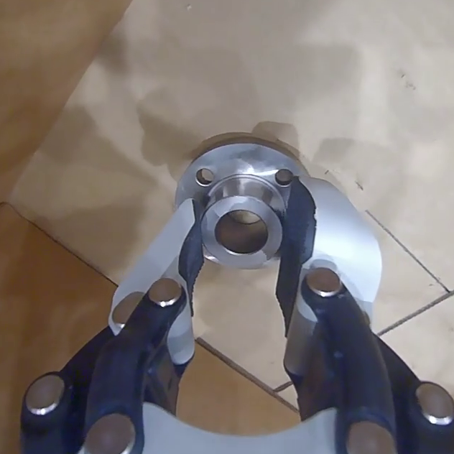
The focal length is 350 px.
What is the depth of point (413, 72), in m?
0.11
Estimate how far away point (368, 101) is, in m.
0.12
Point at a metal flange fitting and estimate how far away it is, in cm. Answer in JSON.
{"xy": [240, 184], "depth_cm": 11.9}
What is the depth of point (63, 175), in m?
0.14
